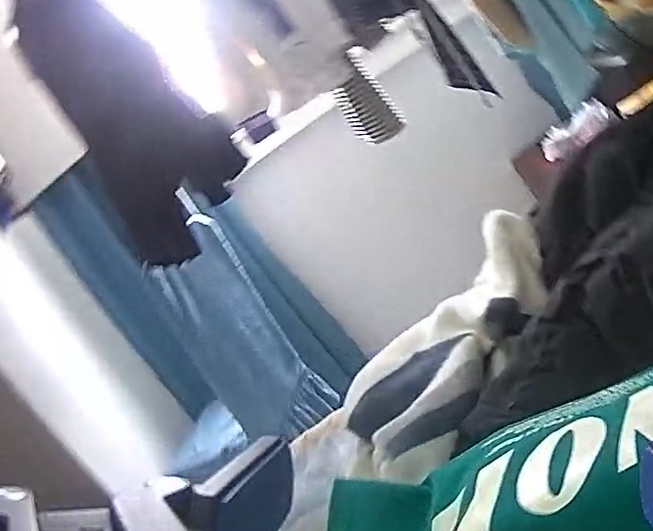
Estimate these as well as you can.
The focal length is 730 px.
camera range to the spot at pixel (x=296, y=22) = 1.331 meters
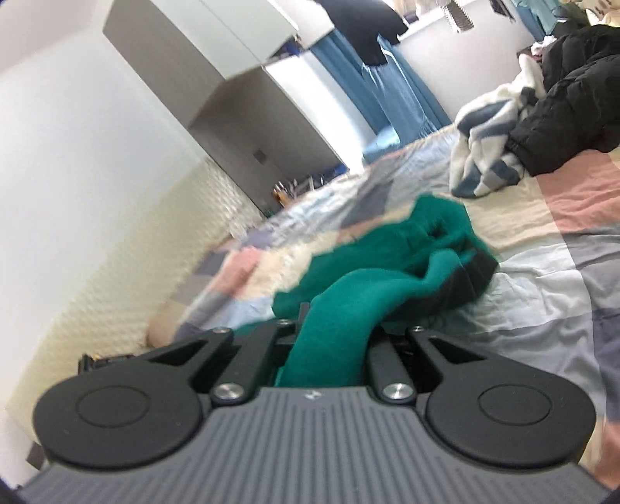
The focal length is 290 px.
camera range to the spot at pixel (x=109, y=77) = 1.224 meters
